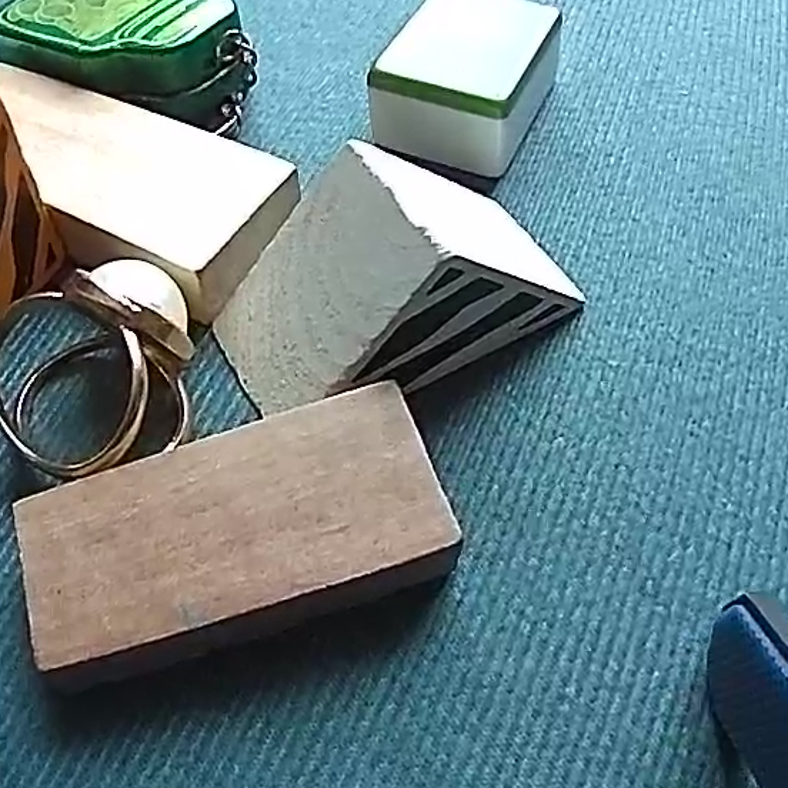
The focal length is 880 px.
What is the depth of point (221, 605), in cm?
11.0
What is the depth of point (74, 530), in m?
0.118
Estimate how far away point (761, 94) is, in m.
0.186
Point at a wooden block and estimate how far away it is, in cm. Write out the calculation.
Location: (239, 536)
Edges: (25, 603), (433, 472)
Apparent size = sqrt((433 - 25)^2 + (603 - 472)^2) = 429 px
Physical size ≈ 5.9 cm
Distance = focal length * physical size / apparent size = 880 * 5.9 / 429 = 12.1 cm
